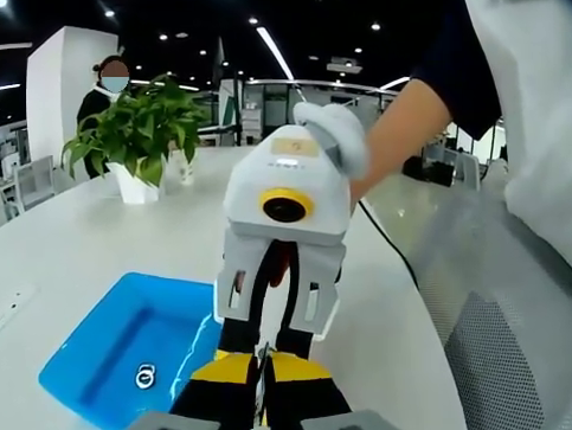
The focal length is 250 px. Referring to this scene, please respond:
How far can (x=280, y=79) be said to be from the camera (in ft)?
17.240

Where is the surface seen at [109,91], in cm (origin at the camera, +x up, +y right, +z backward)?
(77.2, -100.1, -107.5)

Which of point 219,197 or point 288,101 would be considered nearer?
point 219,197

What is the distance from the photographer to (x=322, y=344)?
229mm

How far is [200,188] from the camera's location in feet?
2.379

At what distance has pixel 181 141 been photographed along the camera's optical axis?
1.785ft

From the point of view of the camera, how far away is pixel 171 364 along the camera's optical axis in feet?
0.604

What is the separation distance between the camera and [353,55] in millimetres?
4314

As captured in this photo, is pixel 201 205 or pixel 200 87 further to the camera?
pixel 200 87

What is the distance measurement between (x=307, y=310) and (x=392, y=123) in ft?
0.668

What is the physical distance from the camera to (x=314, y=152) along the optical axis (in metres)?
0.126

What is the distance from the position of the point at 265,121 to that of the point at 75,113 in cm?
414.3

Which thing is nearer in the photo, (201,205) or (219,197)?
(201,205)

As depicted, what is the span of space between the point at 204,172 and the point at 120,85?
953 mm

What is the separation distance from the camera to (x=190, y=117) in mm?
553

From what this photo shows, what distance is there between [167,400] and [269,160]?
7.96 inches

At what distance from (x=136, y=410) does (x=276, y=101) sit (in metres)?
5.940

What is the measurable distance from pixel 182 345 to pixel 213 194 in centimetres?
50.1

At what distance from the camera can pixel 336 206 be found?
0.447 feet

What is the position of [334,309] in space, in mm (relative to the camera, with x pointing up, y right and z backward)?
(-60, 32, -150)

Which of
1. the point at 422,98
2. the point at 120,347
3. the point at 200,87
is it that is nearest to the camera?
the point at 120,347

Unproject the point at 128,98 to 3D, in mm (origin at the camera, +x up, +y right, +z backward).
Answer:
(323, -400, -514)

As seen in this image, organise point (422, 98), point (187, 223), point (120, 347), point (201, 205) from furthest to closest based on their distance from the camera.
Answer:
point (201, 205), point (187, 223), point (422, 98), point (120, 347)
